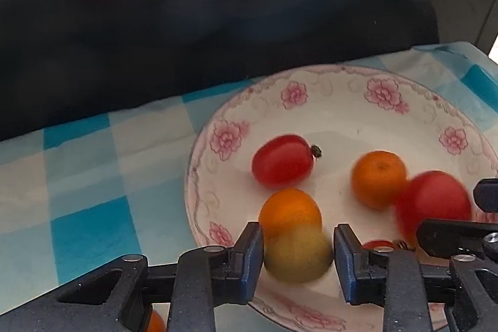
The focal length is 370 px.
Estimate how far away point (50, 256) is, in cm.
17.2
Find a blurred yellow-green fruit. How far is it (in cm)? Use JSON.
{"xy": [297, 254], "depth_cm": 14.8}
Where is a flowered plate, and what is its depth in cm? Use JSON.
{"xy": [382, 94], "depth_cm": 24.6}
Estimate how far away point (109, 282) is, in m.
0.081
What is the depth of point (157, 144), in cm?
23.1
